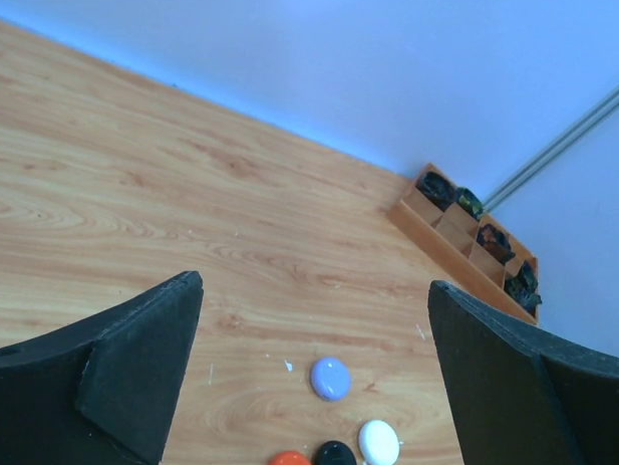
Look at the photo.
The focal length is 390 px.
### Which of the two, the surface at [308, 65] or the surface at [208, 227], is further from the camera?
The surface at [308, 65].

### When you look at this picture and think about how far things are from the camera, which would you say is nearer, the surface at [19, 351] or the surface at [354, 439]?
The surface at [19, 351].

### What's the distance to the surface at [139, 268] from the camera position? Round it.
0.43 m.

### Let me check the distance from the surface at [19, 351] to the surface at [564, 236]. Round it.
1.05 m.

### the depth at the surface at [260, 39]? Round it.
0.67 m.

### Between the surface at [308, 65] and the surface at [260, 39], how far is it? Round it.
0.10 m.

